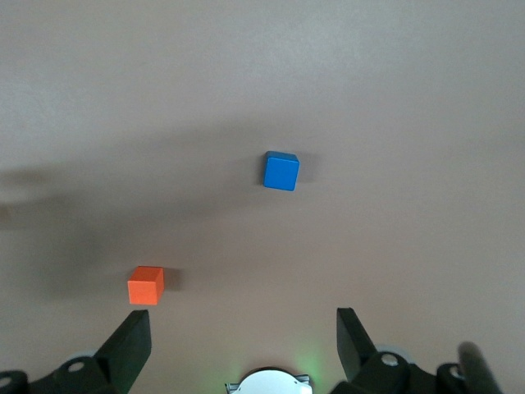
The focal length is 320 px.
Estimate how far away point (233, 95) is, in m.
0.503
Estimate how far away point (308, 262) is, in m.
0.606
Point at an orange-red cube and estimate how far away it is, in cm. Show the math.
Position in the image: (146, 281)
Opposite edges: (146, 267), (146, 304)
Size in the image = 304 - 267 = 37 px
Real size ≈ 6.7 cm
Depth = focal length · real size / size in the image = 320 · 6.7 / 37 = 57.9 cm
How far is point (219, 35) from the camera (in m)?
0.473
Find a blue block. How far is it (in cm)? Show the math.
Position in the image: (281, 172)
Opposite edges: (265, 168), (298, 173)
Size in the image = √((298 - 265)² + (173 - 168)²) = 33 px
Real size ≈ 5.1 cm
Depth = focal length · real size / size in the image = 320 · 5.1 / 33 = 49.5 cm
